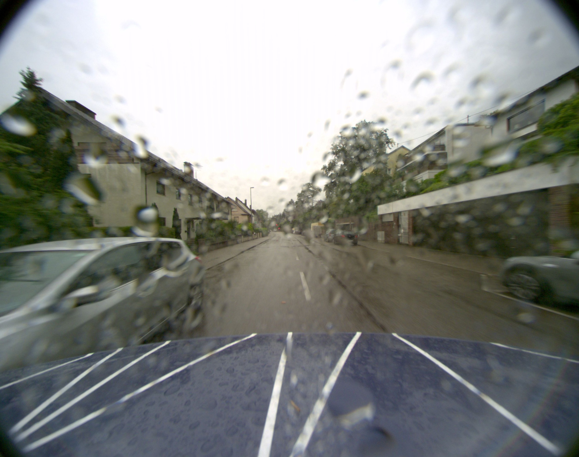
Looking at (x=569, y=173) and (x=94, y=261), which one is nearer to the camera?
(x=94, y=261)

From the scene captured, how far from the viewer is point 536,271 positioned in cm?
394

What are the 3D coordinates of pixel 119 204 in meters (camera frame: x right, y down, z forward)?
(-11.56, -1.80, 13.76)

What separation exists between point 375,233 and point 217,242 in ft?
52.6

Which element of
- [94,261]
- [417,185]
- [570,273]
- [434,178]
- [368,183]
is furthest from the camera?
[368,183]

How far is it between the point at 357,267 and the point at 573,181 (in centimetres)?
724

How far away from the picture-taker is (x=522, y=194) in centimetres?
778

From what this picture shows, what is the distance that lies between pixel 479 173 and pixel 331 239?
1508 centimetres

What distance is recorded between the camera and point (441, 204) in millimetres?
11909

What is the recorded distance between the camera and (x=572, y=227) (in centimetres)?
652

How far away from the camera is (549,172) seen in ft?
22.9

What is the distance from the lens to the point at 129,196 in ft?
45.3

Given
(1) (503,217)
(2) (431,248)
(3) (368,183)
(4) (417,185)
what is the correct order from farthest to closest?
(3) (368,183) > (4) (417,185) > (2) (431,248) > (1) (503,217)

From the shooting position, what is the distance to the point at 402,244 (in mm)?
16138

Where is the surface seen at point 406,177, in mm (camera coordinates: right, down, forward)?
(18415, -8422, 32278)

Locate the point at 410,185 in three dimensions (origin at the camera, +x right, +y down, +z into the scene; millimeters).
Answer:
(11945, -4530, 20252)

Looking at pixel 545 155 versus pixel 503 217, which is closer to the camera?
pixel 545 155

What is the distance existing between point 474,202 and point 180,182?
22019 mm

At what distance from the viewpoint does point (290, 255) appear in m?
13.0

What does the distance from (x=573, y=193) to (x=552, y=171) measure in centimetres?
91

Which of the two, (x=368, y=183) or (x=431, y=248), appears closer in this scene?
(x=431, y=248)

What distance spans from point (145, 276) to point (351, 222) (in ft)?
93.1

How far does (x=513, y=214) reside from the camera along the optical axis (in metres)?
8.22
